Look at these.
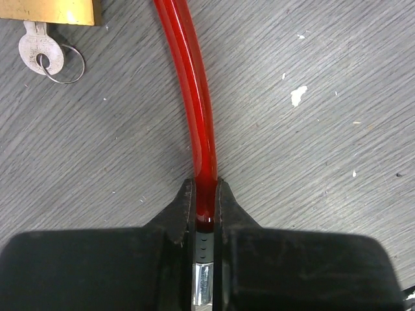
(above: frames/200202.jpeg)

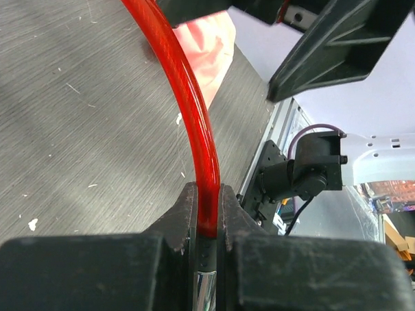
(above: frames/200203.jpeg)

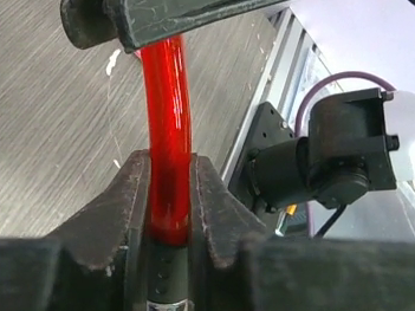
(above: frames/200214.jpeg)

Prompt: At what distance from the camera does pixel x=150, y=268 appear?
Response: 132 millimeters

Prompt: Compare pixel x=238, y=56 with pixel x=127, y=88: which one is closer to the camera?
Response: pixel x=127, y=88

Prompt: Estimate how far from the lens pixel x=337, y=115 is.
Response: 407 millimeters

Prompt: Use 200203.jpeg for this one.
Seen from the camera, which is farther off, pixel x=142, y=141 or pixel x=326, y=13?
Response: pixel x=142, y=141

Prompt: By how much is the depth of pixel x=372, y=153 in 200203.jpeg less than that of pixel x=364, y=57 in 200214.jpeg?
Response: 363 millimeters

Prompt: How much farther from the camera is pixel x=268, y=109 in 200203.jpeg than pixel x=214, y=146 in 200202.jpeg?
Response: 461 millimeters

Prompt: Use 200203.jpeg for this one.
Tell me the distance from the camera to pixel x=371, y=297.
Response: 30 millimeters

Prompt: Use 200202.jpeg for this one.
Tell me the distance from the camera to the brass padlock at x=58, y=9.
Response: 94 millimeters

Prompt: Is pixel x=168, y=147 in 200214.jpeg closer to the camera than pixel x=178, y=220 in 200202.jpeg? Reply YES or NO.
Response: NO

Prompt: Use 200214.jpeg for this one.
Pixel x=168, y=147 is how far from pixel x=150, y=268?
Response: 34 millimeters

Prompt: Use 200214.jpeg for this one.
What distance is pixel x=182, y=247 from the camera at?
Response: 135 millimeters

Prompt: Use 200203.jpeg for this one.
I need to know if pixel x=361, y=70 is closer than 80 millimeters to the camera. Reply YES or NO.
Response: NO

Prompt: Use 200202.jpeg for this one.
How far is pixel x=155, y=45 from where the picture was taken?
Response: 116 millimeters

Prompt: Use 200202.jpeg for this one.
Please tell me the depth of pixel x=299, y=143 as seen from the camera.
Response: 140 millimeters

